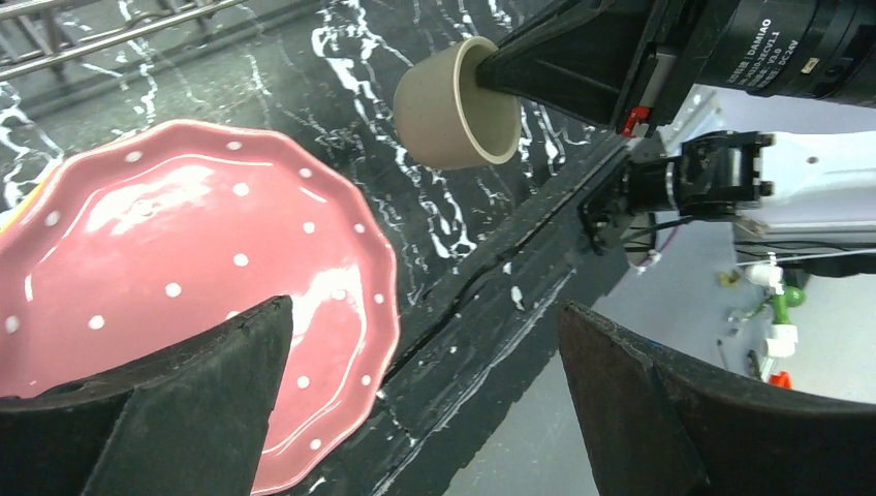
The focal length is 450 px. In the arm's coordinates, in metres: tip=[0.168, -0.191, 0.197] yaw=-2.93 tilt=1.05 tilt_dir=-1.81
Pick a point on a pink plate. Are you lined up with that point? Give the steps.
Pink plate: at (192, 221)
Where the gripper would land if lowered vertically: (282, 285)
Offset right in the picture ≈ -0.047 m
Offset up in the picture ≈ 0.035 m
Picture right, in the arm's axes = (cos(yaw), sin(yaw)) = (cos(-2.93), sin(-2.93)) = (-0.978, -0.210)
Picture up, in the arm's axes = (-sin(yaw), cos(yaw)) = (0.210, -0.978)
Move = offset right * picture right + offset up * picture up = -0.047 * (-0.978, -0.210) + 0.035 * (0.210, -0.978) = (0.053, -0.024) m
Goal = tip + move = (0.168, -0.191) + (0.053, -0.024) = (0.221, -0.215) m
Distance to move = sqrt(0.053^2 + (-0.024)^2) = 0.058 m
Lined up (within 0.02 m)? 0.058 >= 0.02, so no
